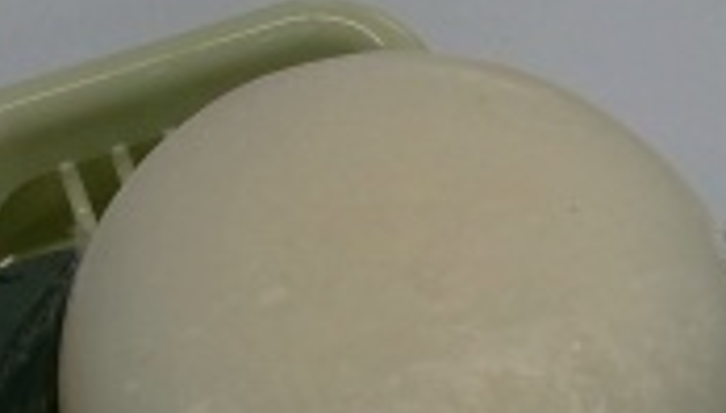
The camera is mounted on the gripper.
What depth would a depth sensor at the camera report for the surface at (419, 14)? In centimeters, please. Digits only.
19.0
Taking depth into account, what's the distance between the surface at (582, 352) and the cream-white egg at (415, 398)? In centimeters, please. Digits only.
1.4
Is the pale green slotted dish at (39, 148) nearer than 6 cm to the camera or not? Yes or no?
No.
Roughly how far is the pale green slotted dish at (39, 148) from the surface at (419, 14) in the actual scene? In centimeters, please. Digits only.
8.6
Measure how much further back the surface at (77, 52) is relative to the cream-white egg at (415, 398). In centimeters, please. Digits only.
10.9
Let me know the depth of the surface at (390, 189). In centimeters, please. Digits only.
7.8
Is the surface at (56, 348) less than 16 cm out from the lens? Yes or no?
Yes.
